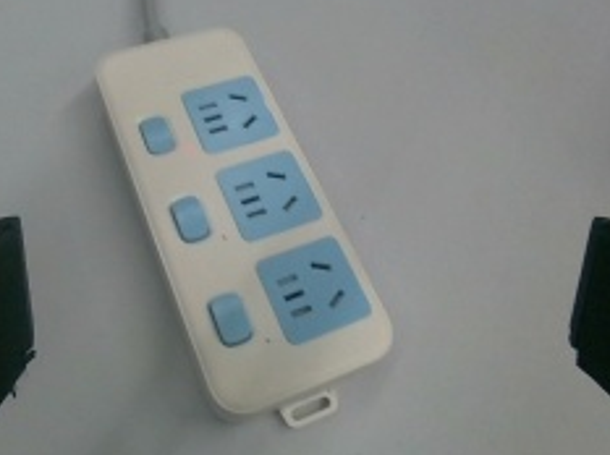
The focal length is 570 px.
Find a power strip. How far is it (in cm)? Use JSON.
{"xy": [278, 302], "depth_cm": 20.7}
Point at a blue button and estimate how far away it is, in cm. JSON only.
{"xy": [226, 309], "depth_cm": 20.3}
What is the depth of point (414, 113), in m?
0.29
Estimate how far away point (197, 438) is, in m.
0.21
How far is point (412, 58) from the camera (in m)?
0.31
